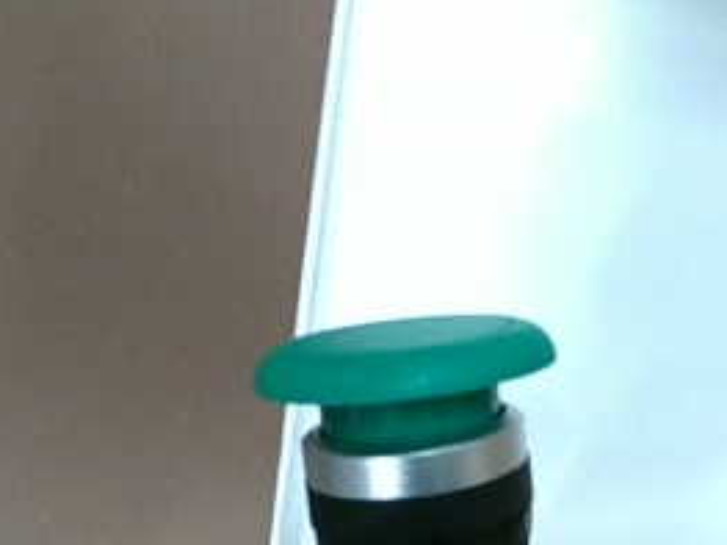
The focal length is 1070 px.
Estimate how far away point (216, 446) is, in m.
0.323
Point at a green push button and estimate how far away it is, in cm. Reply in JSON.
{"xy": [404, 385], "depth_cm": 13.2}
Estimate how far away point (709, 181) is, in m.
0.281
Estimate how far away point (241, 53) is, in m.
0.300
